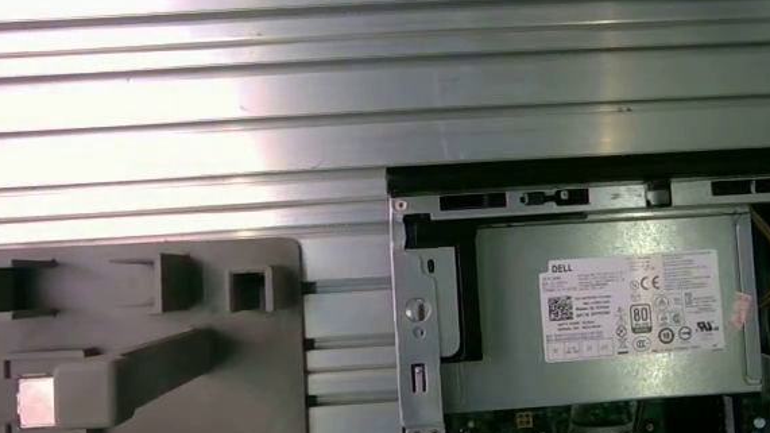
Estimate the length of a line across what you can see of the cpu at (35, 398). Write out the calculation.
Physical span ~ 3.3 cm
Opposite edges: (35, 377), (36, 427)
Apparent span = sqrt((36 - 35)**2 + (427 - 377)**2) = 50 px
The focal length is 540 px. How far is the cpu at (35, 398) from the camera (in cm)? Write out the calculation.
Distance = focal length * physical span / apparent span = 540 * 3.3 / 50 = 35.6 cm
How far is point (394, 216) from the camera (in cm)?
21.4
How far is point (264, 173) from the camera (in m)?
0.382
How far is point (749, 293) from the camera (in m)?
0.225
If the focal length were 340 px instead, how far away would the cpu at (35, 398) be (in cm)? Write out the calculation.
Distance = focal length * physical span / apparent span = 340 * 3.3 / 50 = 22.4 cm
